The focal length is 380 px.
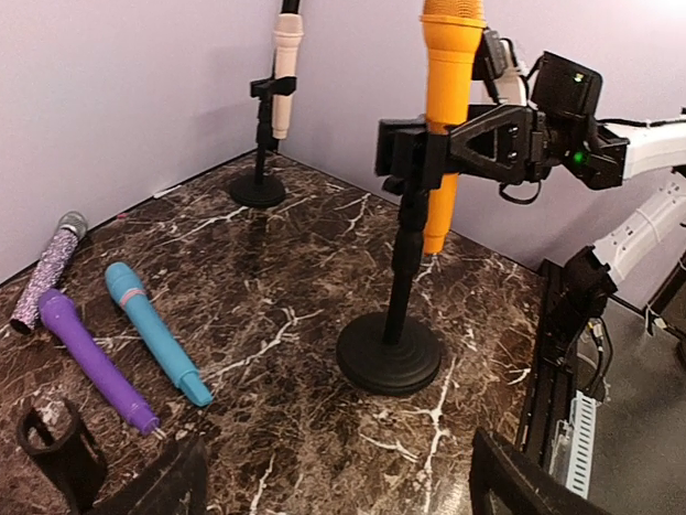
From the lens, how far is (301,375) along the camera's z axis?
0.430 metres

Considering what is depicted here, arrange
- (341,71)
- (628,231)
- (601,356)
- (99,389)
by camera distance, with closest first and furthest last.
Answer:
(99,389), (628,231), (601,356), (341,71)

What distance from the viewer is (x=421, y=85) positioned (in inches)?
28.03

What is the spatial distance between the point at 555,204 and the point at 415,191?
0.587 m

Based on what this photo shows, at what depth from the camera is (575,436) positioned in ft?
1.350

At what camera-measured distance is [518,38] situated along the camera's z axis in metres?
0.570

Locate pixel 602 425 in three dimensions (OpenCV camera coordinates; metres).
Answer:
(0.385, 0.245, 0.429)

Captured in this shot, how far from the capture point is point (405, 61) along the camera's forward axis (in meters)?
0.702

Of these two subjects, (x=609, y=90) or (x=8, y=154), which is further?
(x=609, y=90)

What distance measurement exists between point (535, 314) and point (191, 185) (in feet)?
2.262

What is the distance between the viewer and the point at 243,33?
0.673m

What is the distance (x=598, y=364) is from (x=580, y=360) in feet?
0.120

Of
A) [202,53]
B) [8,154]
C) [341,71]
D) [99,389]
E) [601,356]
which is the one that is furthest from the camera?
[341,71]

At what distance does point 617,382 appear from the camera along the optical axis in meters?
0.499

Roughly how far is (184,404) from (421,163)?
1.111 ft

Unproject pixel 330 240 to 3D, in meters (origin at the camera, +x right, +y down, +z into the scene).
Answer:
(-0.021, -0.028, 0.645)

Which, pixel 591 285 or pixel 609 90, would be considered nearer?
pixel 591 285

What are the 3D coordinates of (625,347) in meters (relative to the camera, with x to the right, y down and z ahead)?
(0.544, 0.172, 0.571)

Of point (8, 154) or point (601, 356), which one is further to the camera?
point (601, 356)

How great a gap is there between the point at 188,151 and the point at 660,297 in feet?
3.476

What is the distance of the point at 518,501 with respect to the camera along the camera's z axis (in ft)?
0.210

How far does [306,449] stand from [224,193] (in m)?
0.507

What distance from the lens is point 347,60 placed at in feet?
2.490
